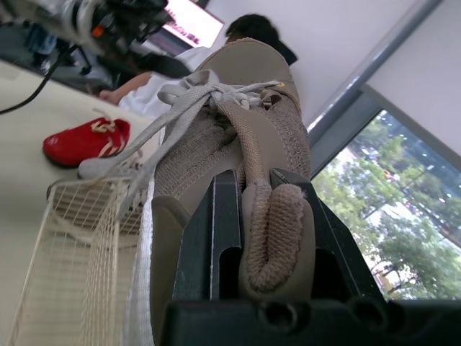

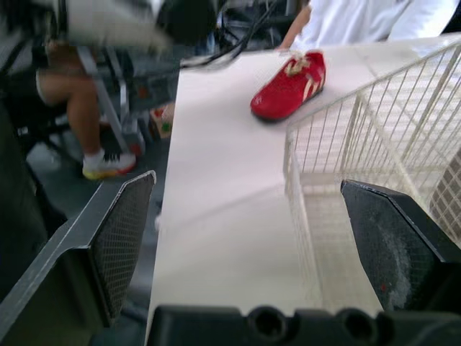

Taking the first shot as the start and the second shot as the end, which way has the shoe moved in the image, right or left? right
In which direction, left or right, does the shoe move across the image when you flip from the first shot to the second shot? right
